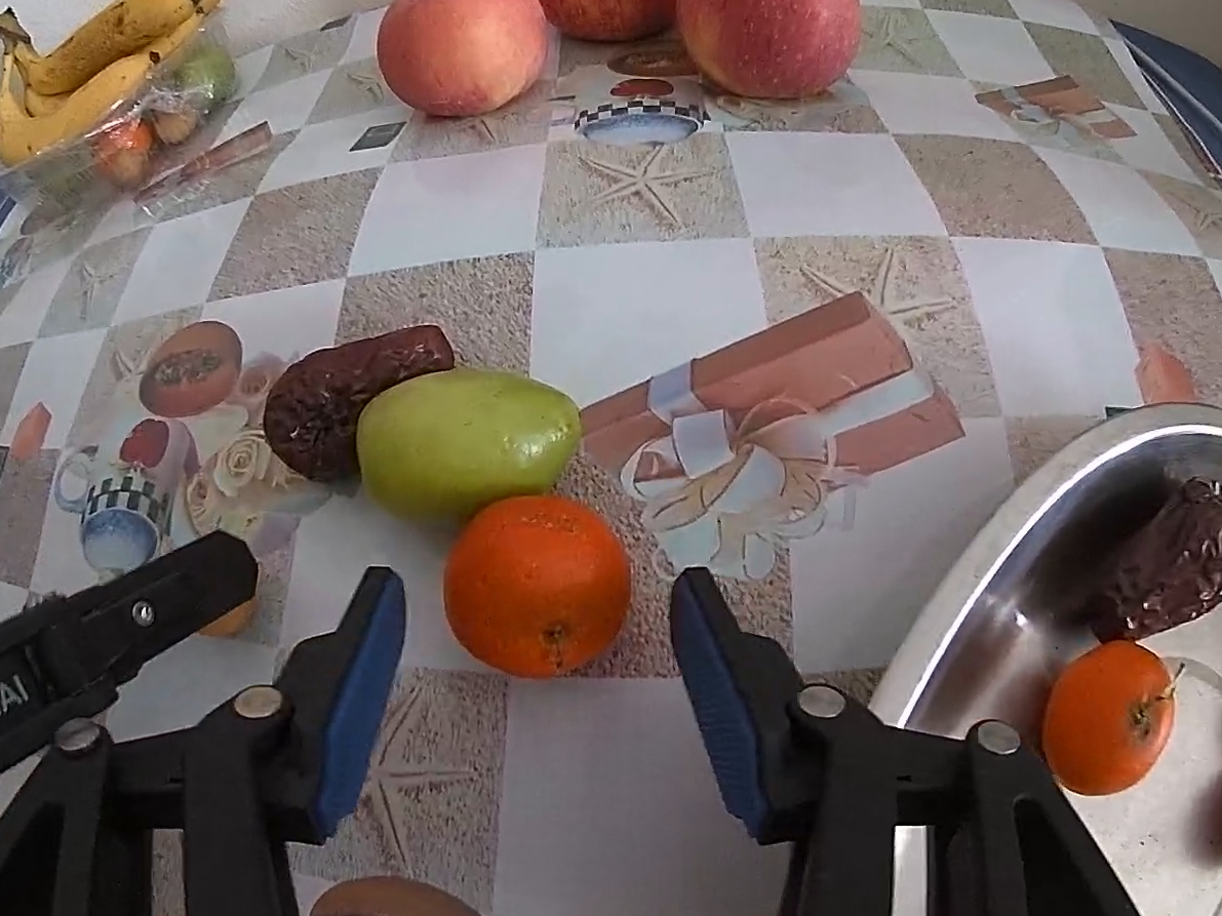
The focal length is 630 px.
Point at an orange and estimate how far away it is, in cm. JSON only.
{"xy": [537, 574], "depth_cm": 11.8}
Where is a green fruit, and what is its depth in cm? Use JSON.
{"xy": [458, 440], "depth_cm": 13.5}
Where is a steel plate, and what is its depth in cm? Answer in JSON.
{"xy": [998, 584], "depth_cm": 10.1}
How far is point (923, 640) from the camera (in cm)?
9.6
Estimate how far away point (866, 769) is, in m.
0.062
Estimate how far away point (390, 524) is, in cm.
16.8
